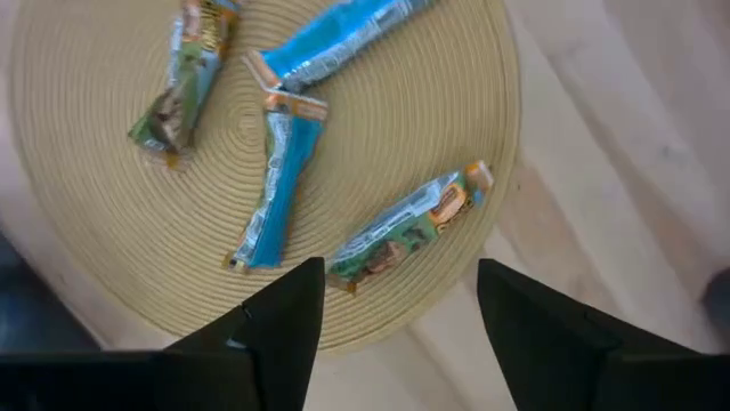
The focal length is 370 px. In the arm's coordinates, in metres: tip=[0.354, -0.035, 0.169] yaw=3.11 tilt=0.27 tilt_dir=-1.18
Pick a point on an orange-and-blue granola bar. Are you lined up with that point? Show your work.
Orange-and-blue granola bar: at (407, 224)
Where the gripper would land: (407, 216)
Error right in the picture ~ -0.001 m
Error up in the picture ~ -0.005 m
Picture right, in the arm's axes = (cos(yaw), sin(yaw)) = (cos(3.11), sin(3.11)) = (-1.000, 0.032)
Picture up, in the arm's axes = (-sin(yaw), cos(yaw)) = (-0.032, -1.000)
Move = error right * picture right + error up * picture up = -0.001 * (-1.000, 0.032) + (-0.005) * (-0.032, -1.000) = (0.001, 0.005) m
Goal = tip + move = (0.354, -0.035) + (0.001, 0.005) = (0.355, -0.030) m
Length of the move = sqrt(0.001**2 + 0.005**2) = 0.005 m
Lined up (within 0.02 m)? 0.005 < 0.02, so yes
